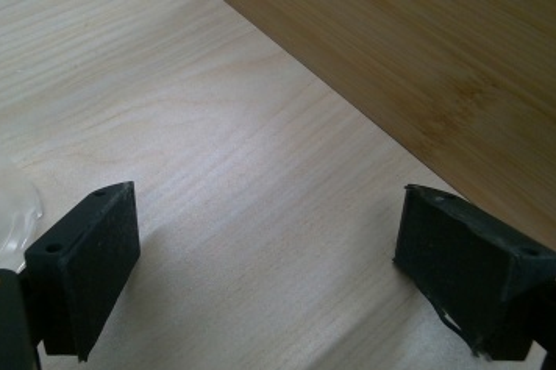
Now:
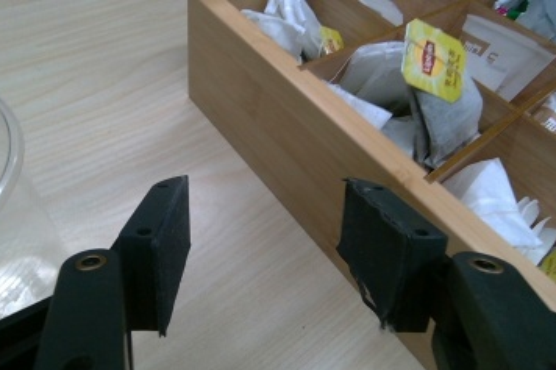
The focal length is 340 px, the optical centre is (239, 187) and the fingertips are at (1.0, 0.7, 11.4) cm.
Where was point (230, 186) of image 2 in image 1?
[259, 76]
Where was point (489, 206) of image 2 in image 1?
out of view
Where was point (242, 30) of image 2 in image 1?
out of view
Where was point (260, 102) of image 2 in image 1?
out of view
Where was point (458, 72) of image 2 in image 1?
out of view
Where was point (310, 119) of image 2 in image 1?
out of view
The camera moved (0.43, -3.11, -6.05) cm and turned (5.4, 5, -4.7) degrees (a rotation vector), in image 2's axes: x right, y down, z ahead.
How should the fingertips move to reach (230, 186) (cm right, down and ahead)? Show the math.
In image 1: (259, 76)
Lens distortion: small
Corrected for the turn = (259, 76) rotated by (-5.4, -5, 4.7) degrees = (237, 111)
Shift in y = 111 − 186 = -75 px
Pixels from centre = 111 − 187 = -76 px
Depth = (focal length × move down − pixels from centre × move ahead) ÷ shift = (340 × (-3.11) − (-76) × (-6.05)) ÷ (-75) = (-1057.4 − 459.8) ÷ (-75) = -1517.2 ÷ (-75) = 20.2 cm
Right of the camera = (x − centre x) × depth ÷ focal length = (230 − 239) × 20.2 ÷ 340 = -0.5 cm
Down from the camera = (y − centre y) × depth ÷ focal length = (186 − 187) × 20.2 ÷ 340 = -0.1 cm
Offset = (right, down, depth) − fingertips = (-0.5, -0.1, 20.2) − (1.0, 0.7, 11.4) = (-1.5, -0.8, 8.8) cm
Between the fingers? no
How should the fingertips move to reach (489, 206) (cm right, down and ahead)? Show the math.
In image 1: out of view, so can't triangulate
Estimated depth ≈ 13.8 cm
Right of the camera ≈ 10.3 cm
Down from the camera ≈ 0.8 cm
Offset = (right, down, depth) − fingertips = (10.3, 0.8, 13.8) − (1.0, 0.7, 11.4) = (9.3, 0.1, 2.4) cm
Between the fingers? no
